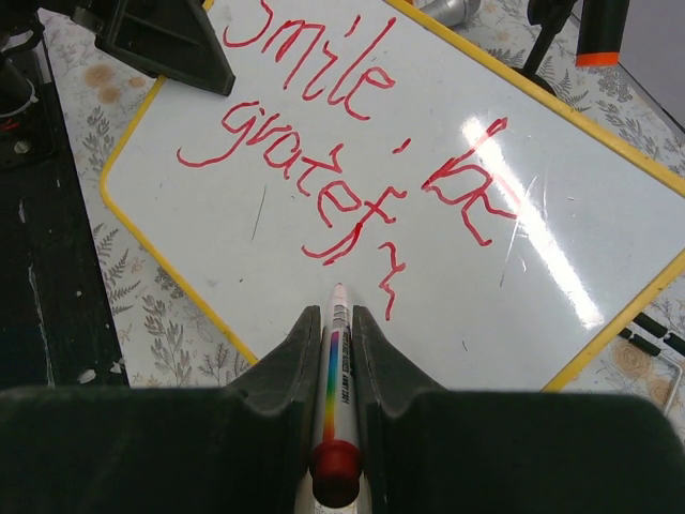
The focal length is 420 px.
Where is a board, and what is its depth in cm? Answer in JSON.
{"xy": [375, 157], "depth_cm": 22.5}
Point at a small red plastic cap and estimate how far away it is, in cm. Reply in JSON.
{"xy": [336, 459], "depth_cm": 7.7}
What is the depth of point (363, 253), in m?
0.225
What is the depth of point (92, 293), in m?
0.448
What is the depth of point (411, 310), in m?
0.216
